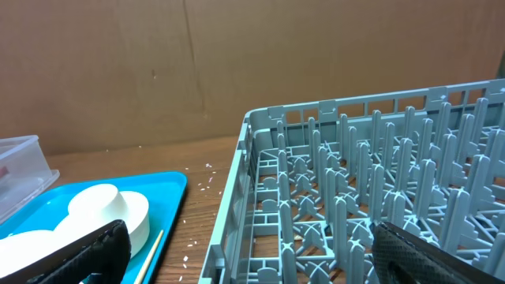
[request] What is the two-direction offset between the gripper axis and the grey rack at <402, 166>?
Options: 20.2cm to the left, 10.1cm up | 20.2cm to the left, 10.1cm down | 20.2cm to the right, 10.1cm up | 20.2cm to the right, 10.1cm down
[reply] 20.2cm to the right, 10.1cm down
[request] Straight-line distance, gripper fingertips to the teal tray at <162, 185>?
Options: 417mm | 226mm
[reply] 417mm
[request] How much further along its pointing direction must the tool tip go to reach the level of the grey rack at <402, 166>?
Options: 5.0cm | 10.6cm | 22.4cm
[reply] 22.4cm
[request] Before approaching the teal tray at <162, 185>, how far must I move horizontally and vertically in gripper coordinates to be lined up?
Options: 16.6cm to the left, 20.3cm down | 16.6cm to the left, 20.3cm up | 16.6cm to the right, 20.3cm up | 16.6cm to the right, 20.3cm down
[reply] 16.6cm to the left, 20.3cm down
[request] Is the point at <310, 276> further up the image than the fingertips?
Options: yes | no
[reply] no
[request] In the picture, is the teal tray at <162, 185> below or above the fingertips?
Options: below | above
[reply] above
